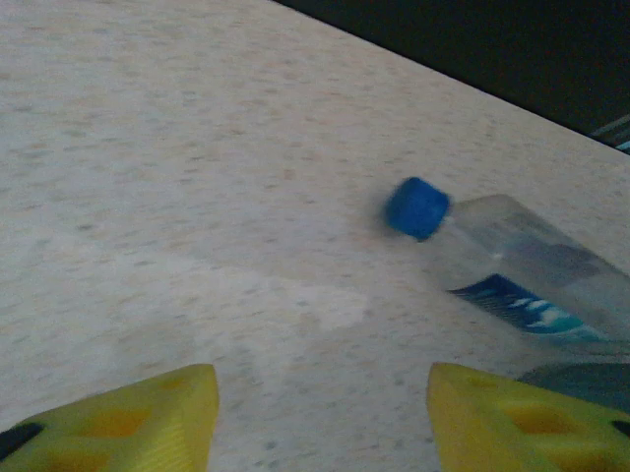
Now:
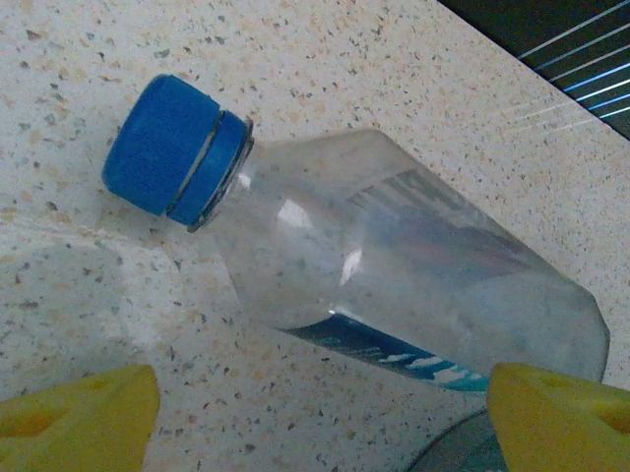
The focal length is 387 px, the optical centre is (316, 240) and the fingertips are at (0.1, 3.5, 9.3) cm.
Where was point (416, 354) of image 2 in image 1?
[533, 298]
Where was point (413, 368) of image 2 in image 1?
[528, 309]
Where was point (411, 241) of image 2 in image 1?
[525, 248]
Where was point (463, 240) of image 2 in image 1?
[552, 250]
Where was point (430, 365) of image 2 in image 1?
[539, 306]
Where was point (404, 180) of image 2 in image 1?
[518, 219]
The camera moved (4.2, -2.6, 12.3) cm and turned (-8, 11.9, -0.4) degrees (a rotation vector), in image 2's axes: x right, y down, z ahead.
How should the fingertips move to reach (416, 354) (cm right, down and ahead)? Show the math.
Same point in image 1: (533, 298)
Lens distortion: small
With the camera's turn undone = (533, 298) rotated by (8, -11.9, 0.4) degrees = (435, 242)
Shift in y = 242 − 354 = -112 px
Pixels from centre = 242 − 240 = 2 px
Depth = (focal length × move down − pixels from centre × move ahead) / shift = (387 × (-2.6) − 2 × 12.3) / (-112) = (-1006.2 − 24.6) / (-112) = -1030.8 / (-112) = 9.2 cm
Right of the camera = (x − centre x) × depth / focal length = (416 − 316) × 9.2 / 387 = 2.4 cm
Down from the camera = (y − centre y) × depth / focal length = (354 − 240) × 9.2 / 387 = 2.7 cm
Offset = (right, down, depth) − fingertips = (2.4, 2.7, 9.2) − (0.1, 3.5, 9.3) = (2.3, -0.8, -0.1) cm
Between the fingers? maybe
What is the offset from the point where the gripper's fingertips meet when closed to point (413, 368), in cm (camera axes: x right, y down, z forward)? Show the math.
Same point in image 1: (528, 309)
Lens distortion: small
With the camera's turn undone = (528, 309) rotated by (8, -11.9, 0.4) degrees = (430, 252)
Shift in y = 252 − 368 = -116 px
Pixels from centre = 252 − 240 = 12 px
Depth = (focal length × move down − pixels from centre × move ahead) / shift = (387 × (-2.6) − 12 × 12.3) / (-116) = (-1006.2 − 147.6) / (-116) = -1153.8 / (-116) = 9.9 cm
Right of the camera = (x − centre x) × depth / focal length = (413 − 316) × 9.9 / 387 = 2.5 cm
Down from the camera = (y − centre y) × depth / focal length = (368 − 240) × 9.9 / 387 = 3.3 cm
Offset = (right, down, depth) − fingertips = (2.5, 3.3, 9.9) − (0.1, 3.5, 9.3) = (2.4, -0.2, 0.6) cm
Between the fingers? maybe
